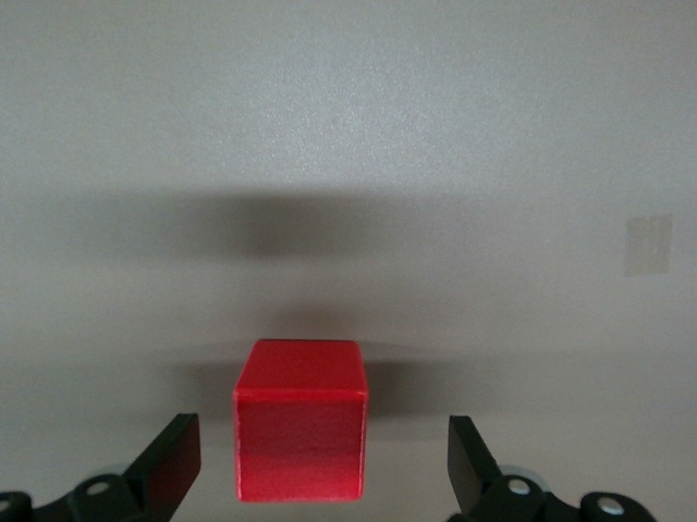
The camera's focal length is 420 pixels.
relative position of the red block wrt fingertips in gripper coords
Left by 0.009 m / up by 0.014 m / back by 0.000 m.
